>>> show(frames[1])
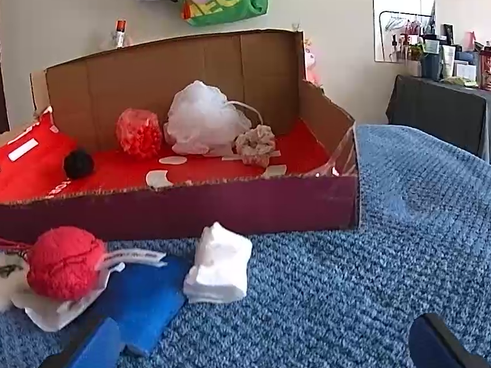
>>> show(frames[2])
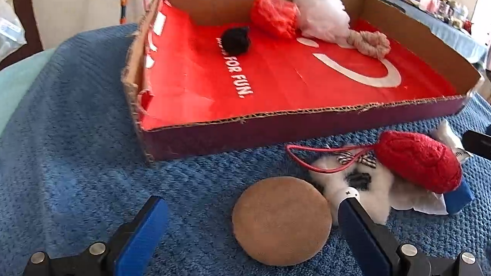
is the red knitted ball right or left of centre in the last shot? Right.
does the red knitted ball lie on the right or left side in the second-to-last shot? Left.
